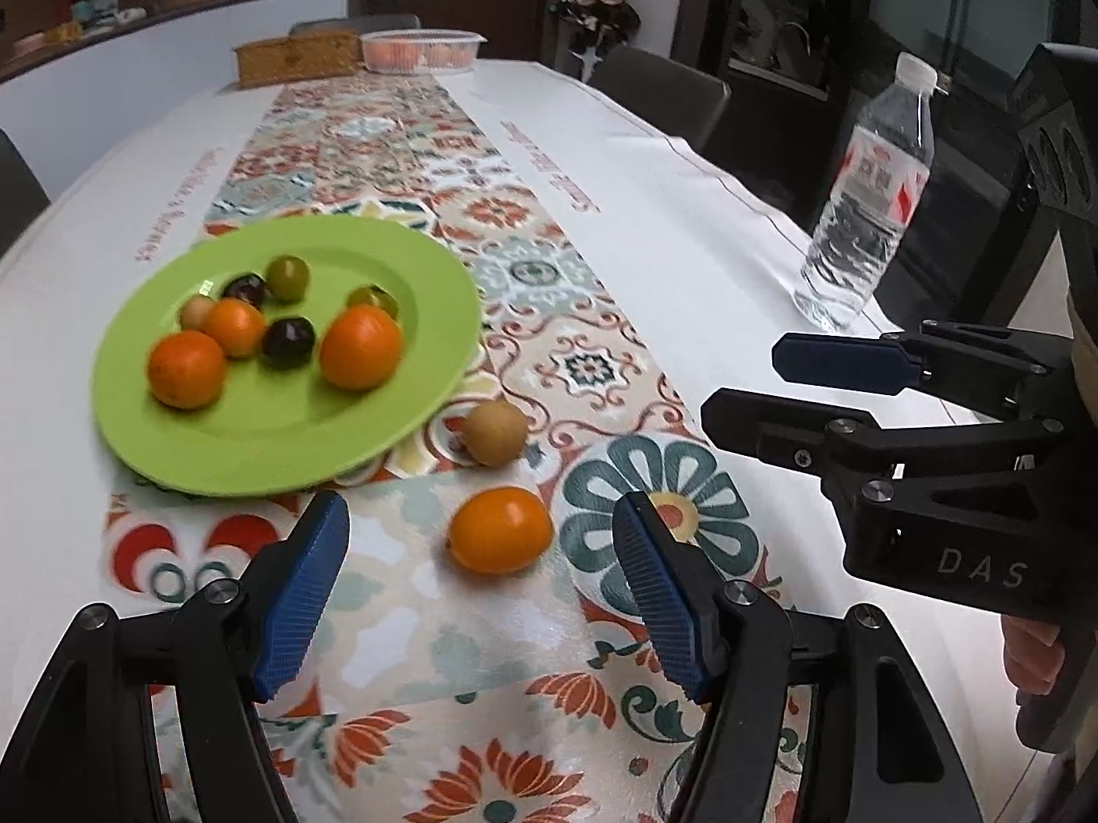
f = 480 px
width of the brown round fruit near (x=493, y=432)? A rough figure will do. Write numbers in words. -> three centimetres
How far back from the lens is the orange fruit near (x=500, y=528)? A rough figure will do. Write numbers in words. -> sixteen centimetres
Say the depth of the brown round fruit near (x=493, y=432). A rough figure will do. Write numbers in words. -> nineteen centimetres
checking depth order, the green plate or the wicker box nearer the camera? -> the green plate
